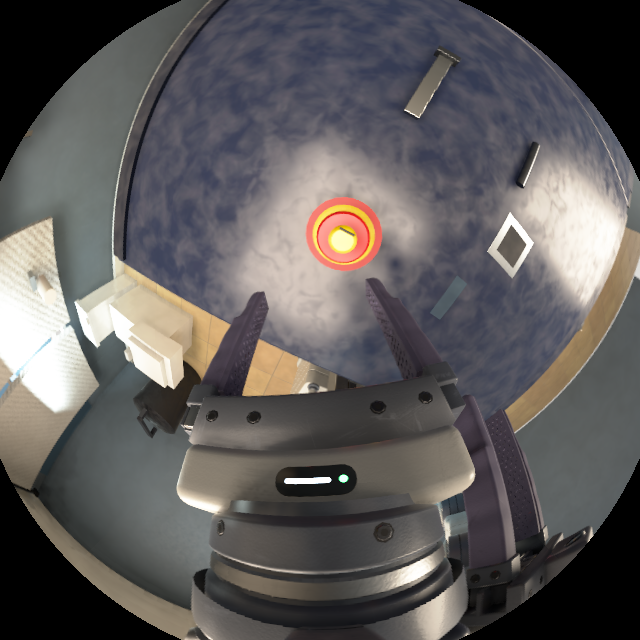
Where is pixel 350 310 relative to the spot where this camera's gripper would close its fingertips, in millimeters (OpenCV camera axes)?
(51, 6, 157)

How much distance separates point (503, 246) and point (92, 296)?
2.433m

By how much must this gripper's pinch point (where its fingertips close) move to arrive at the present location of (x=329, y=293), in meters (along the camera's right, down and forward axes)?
(0.018, -0.019, 0.148)

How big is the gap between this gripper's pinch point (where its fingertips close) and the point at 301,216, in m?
0.153

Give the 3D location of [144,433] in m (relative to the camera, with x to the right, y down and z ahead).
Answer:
(-2.014, 1.303, 1.557)

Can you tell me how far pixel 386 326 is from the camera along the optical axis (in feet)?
0.387

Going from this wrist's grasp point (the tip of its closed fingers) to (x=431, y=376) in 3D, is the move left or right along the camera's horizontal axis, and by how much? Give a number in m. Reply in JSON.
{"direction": "right", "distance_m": 0.040}

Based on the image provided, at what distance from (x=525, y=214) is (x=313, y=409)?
0.403 m

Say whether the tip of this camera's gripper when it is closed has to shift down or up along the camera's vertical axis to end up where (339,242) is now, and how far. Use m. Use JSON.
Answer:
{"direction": "up", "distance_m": 0.063}

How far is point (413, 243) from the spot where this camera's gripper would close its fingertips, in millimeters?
181

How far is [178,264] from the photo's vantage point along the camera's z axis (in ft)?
1.054

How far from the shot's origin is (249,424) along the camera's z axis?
54 mm

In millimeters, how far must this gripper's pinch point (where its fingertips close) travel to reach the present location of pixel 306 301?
161

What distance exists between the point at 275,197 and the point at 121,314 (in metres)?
1.801

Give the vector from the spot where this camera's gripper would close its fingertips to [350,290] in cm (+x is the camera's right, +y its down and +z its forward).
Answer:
(4.9, -2.3, 14.0)

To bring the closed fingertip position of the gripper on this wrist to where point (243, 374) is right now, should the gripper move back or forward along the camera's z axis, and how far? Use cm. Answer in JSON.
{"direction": "back", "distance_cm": 6.4}

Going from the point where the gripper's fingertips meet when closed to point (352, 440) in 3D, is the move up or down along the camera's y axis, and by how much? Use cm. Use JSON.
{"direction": "down", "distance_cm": 5.2}

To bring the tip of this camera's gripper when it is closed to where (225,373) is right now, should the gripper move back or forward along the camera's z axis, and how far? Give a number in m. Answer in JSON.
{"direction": "back", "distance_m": 0.078}

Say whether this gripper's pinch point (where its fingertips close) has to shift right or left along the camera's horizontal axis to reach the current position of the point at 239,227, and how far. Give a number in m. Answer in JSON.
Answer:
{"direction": "left", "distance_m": 0.117}

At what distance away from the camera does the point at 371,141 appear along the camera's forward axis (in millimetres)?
194
